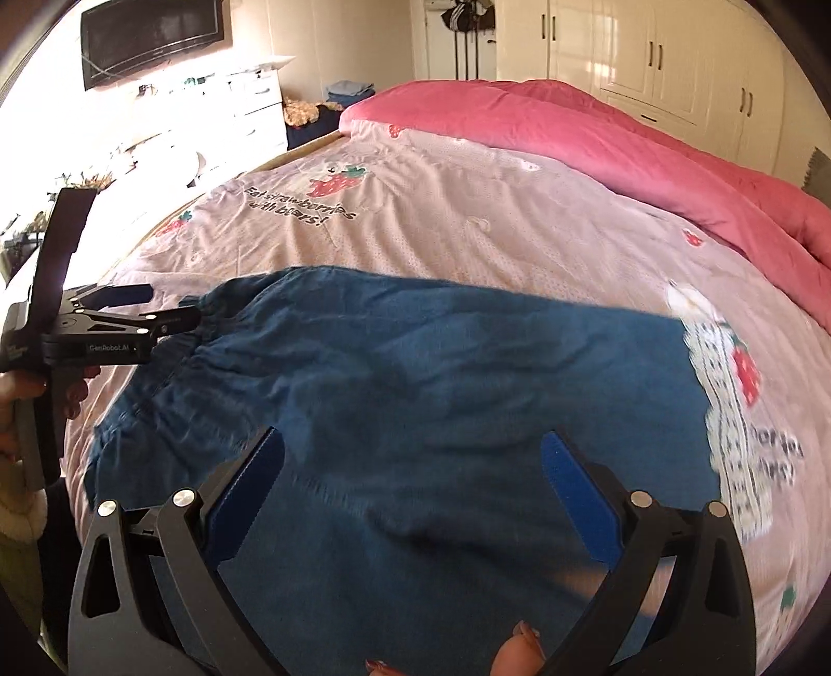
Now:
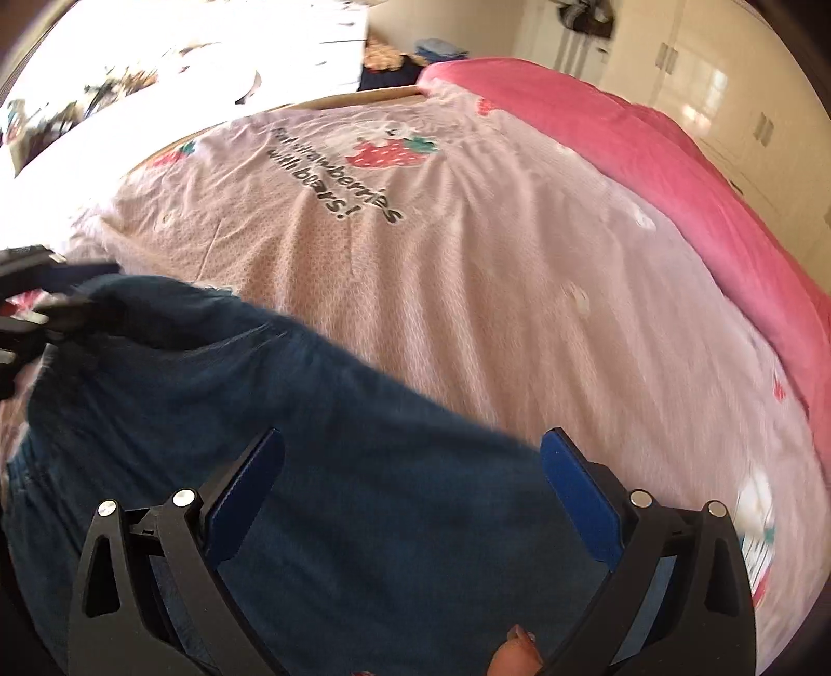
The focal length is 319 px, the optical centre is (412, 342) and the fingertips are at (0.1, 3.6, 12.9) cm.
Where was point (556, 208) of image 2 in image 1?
[457, 180]
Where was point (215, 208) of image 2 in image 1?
[230, 242]
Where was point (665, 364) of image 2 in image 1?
[557, 239]
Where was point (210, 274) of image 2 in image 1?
[246, 272]
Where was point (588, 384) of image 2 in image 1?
[496, 259]
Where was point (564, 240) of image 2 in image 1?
[466, 195]
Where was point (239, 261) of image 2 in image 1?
[263, 260]
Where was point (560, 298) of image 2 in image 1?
[466, 226]
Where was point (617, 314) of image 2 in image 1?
[512, 224]
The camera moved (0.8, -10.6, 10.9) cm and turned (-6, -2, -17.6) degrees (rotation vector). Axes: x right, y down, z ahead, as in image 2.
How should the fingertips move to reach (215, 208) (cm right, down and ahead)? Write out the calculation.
Match in image 1: (230, 242)
Lens distortion: too large to triangulate
Depth ~ 22.3 cm
Right of the camera ~ -17.3 cm
Down from the camera ~ -11.8 cm
From the fingertips = (right, down, depth) - fingertips = (-17.3, -11.8, 22.3) - (0.1, 3.6, 12.9) = (-17.4, -15.4, 9.4) cm
Between the fingers? no
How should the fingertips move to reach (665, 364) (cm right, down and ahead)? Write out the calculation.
Match in image 1: (557, 239)
Lens distortion: too large to triangulate
Depth ~ 18.8 cm
Right of the camera ~ 19.4 cm
Down from the camera ~ 1.7 cm
From the fingertips = (right, down, depth) - fingertips = (19.4, 1.7, 18.8) - (0.1, 3.6, 12.9) = (19.3, -1.9, 5.9) cm
Between the fingers? no
